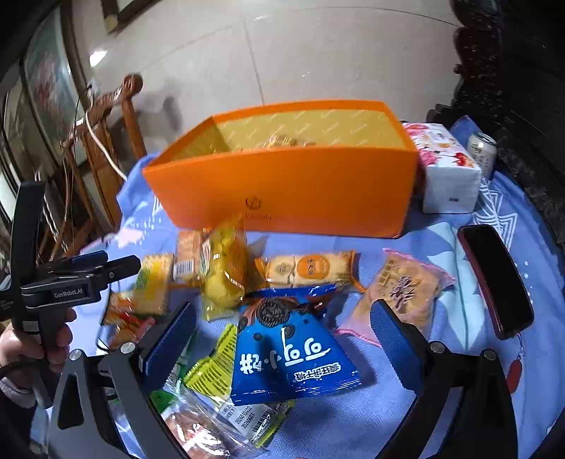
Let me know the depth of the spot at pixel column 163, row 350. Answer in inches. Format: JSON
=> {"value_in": 2.7}
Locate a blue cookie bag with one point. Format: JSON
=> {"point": [290, 357]}
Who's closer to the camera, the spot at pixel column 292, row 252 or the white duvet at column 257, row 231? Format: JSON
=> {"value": null}
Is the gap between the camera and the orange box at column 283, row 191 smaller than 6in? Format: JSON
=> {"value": false}
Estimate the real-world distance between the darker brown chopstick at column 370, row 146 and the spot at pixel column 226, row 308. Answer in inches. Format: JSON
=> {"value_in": null}
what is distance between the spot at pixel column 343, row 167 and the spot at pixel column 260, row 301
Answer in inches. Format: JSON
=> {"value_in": 5.5}
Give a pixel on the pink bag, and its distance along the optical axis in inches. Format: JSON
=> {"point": [406, 290], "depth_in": 6.4}
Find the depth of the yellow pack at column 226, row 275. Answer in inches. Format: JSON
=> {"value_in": 7.5}
